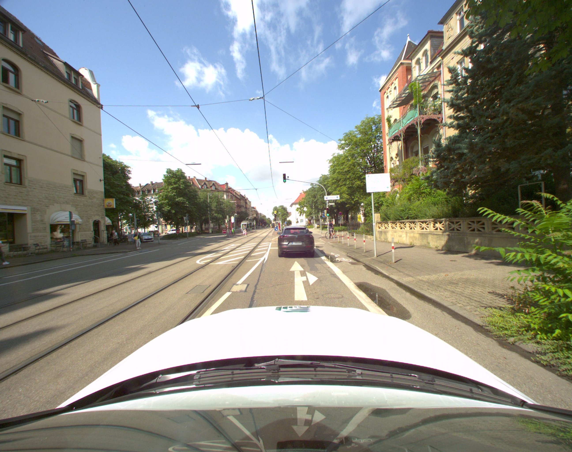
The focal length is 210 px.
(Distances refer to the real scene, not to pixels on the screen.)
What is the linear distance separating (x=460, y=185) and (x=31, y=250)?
88.3 feet

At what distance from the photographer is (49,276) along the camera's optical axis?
27.9ft

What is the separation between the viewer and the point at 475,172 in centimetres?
592

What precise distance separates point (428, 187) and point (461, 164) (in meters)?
2.74

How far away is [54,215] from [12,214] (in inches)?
88.9

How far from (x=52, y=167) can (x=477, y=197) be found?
29.8m

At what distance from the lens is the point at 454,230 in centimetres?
896

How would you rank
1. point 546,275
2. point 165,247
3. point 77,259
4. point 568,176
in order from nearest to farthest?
point 546,275
point 568,176
point 77,259
point 165,247

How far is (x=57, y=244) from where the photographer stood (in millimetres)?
18060

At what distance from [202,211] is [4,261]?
1445 inches

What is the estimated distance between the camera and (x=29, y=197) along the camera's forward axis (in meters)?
16.3

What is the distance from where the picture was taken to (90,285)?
6.10 metres

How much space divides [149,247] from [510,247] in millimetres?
25750

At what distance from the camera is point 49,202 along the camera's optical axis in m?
17.7

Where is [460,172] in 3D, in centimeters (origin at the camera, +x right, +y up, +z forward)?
(528, 158, 664)

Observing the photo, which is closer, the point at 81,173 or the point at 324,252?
the point at 324,252

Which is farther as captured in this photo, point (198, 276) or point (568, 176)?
point (568, 176)

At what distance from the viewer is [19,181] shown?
16095 millimetres

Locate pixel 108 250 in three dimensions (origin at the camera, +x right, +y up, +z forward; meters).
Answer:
(-15.96, -2.22, 18.81)

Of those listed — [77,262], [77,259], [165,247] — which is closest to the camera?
[77,262]

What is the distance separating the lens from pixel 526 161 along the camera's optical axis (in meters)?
4.97

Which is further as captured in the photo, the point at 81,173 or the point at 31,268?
the point at 81,173

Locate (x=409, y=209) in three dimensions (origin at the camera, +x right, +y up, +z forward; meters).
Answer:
(6.94, 0.87, 12.42)
